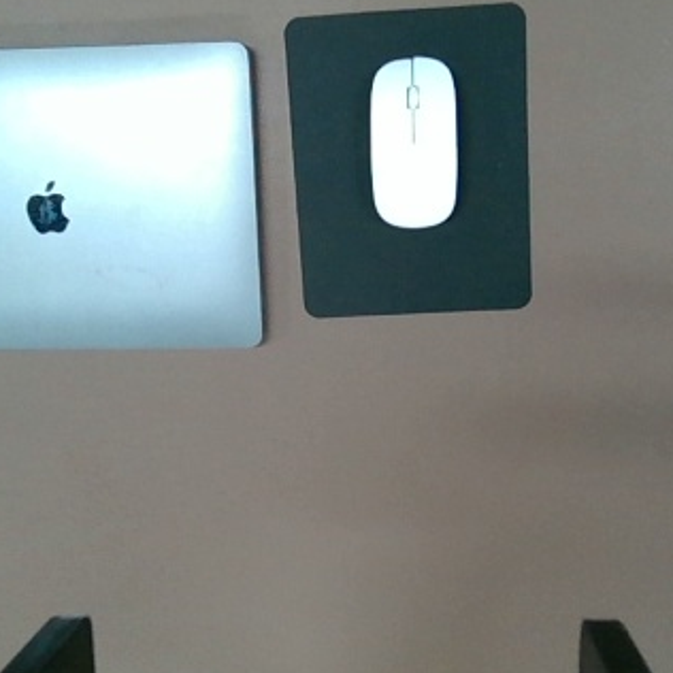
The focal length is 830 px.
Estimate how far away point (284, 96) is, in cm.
57.3
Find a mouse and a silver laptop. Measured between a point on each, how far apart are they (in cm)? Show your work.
Mouse: pixel (412, 86), depth ≈ 55.7 cm
Silver laptop: pixel (43, 197), depth ≈ 58.8 cm
Gap across the image ≈ 27.2 cm
Depth gap = 58.8 - 55.7 = 3.1 cm
Straight-line distance = √(gap across the image² + depth gap²) = √(27.2² + 3.1²) = 27.4 cm
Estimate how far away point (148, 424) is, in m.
0.628
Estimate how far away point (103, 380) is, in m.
0.622
